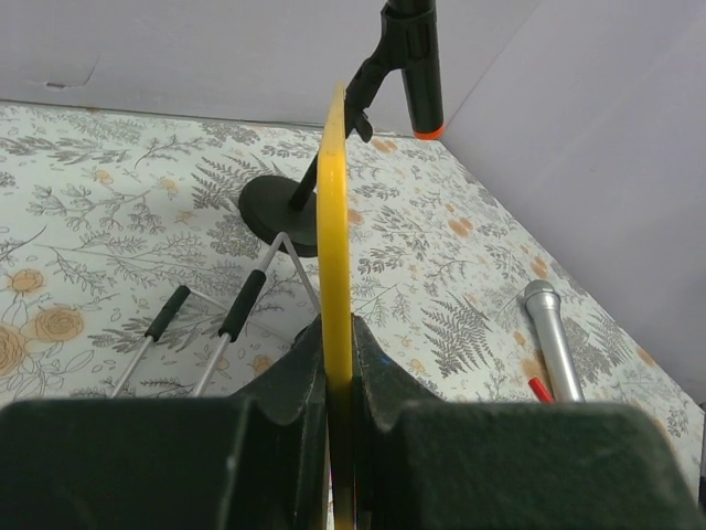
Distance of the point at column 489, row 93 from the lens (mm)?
The camera is 918 mm from the point at column 489, row 93.
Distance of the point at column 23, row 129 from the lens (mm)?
Around 372 mm.
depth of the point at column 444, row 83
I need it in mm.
Approximately 863 mm.
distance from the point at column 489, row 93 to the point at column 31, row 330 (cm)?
Looks like 92.2 cm.
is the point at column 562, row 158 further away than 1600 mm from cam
no
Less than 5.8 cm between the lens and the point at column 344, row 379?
no
